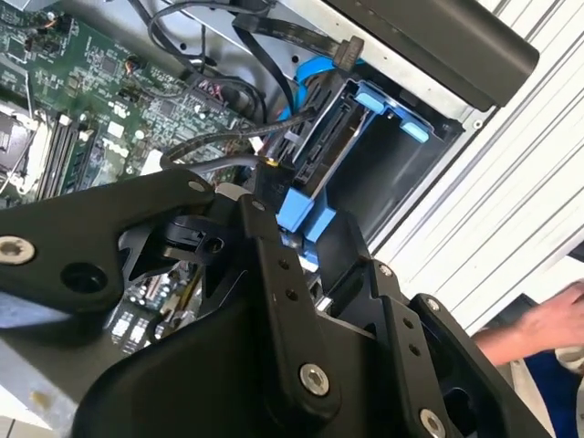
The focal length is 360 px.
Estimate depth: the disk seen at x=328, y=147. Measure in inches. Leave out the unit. 8.6
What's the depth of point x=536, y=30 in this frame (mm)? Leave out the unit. 311
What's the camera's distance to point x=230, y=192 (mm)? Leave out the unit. 126
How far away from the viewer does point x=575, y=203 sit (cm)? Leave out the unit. 38.8
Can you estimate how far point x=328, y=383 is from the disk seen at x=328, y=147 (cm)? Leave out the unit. 16.9
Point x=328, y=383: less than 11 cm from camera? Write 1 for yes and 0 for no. 1
